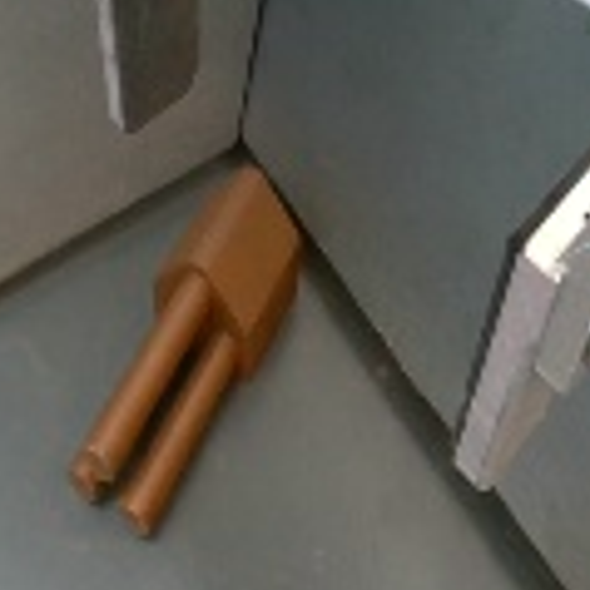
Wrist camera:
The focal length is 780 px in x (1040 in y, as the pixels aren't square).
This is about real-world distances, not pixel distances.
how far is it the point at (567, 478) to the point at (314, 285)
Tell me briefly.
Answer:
Around 110 millimeters, point to point.
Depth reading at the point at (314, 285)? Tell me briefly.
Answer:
I'd say 306 millimeters.
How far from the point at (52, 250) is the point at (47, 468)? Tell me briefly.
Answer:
roughly 69 millimeters
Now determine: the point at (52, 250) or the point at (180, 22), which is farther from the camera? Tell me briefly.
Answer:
That would be the point at (52, 250).
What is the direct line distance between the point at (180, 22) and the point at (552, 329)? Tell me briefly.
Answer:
My estimate is 75 millimeters.
